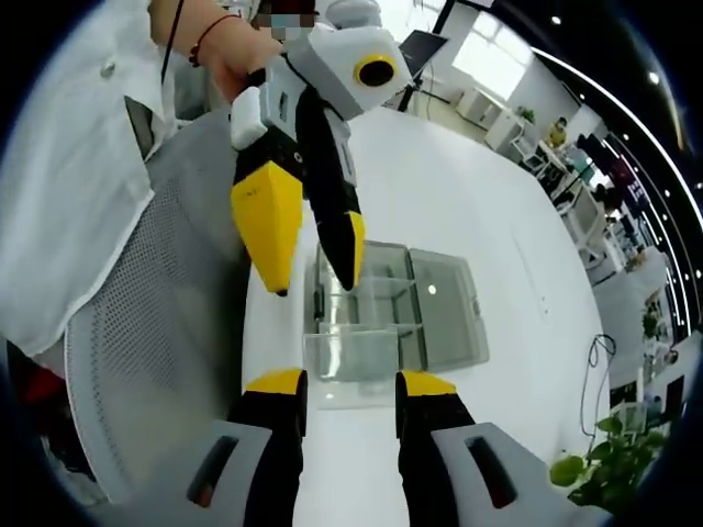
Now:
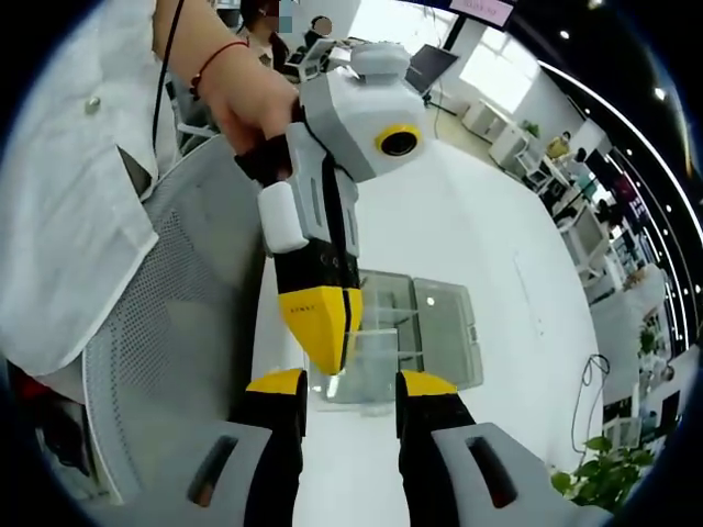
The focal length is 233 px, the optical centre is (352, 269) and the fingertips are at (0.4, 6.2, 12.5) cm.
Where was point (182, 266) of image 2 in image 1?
[176, 239]
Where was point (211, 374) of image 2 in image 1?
[203, 365]
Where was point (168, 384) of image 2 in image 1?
[157, 372]
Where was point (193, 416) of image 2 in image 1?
[185, 410]
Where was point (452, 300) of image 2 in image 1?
[451, 272]
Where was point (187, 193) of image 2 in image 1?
[184, 159]
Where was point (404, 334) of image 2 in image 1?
[402, 306]
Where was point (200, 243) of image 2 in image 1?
[194, 213]
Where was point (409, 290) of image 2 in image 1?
[405, 261]
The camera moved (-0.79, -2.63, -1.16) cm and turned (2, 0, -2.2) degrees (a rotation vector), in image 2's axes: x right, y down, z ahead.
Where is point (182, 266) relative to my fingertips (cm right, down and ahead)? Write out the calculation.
Same point in image 1: (176, 239)
Lens distortion: too large to triangulate
Depth by eye ≈ 18.4 cm
Right of the camera ≈ -16.6 cm
Down from the camera ≈ -0.3 cm
From the fingertips = (right, down, depth) − fingertips = (-16.6, -0.3, 18.4) − (0.4, 6.2, 12.5) = (-17.0, -6.5, 5.9) cm
Between the fingers? no
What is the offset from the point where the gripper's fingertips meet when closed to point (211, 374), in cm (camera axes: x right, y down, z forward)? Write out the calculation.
Same point in image 1: (203, 365)
Lens distortion: too large to triangulate
Depth by eye ≈ 19.2 cm
Right of the camera ≈ -14.7 cm
Down from the camera ≈ 11.0 cm
From the fingertips = (right, down, depth) − fingertips = (-14.7, 11.0, 19.2) − (0.4, 6.2, 12.5) = (-15.1, 4.8, 6.7) cm
Between the fingers? no
